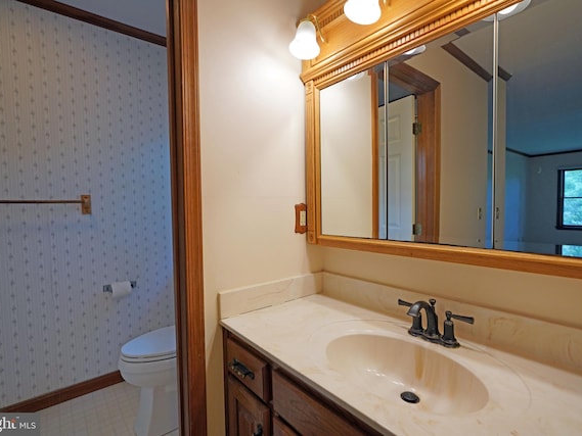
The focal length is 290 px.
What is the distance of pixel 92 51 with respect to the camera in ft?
6.12

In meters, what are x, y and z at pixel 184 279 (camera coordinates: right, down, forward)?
(-0.37, 0.21, 1.02)

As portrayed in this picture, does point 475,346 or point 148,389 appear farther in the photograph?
point 148,389

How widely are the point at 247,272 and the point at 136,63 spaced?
179cm

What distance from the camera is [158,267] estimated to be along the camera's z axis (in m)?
2.17

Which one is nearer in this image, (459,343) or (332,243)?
(459,343)

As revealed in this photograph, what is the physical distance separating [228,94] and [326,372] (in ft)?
3.21

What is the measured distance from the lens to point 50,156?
175cm

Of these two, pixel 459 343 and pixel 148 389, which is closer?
pixel 459 343

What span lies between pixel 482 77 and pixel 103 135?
2.09 metres

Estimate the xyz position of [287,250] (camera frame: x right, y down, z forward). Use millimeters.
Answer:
(-13, 146, 1282)

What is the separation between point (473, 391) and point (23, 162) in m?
2.32

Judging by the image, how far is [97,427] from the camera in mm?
1628

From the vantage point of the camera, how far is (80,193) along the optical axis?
6.06 feet

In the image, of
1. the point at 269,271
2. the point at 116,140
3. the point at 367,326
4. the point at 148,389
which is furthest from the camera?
the point at 116,140

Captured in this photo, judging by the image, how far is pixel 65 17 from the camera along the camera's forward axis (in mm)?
1764

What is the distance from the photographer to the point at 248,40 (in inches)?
44.4

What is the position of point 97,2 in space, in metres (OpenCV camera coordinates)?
(-1.13, -1.26, 1.71)

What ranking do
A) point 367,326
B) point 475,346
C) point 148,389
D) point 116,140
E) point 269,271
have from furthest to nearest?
point 116,140
point 148,389
point 269,271
point 367,326
point 475,346

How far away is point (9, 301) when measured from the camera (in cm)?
164

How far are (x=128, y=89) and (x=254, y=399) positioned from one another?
2.07 m

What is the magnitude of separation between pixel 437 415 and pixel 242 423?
2.29 ft

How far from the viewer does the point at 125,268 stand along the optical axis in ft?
6.64
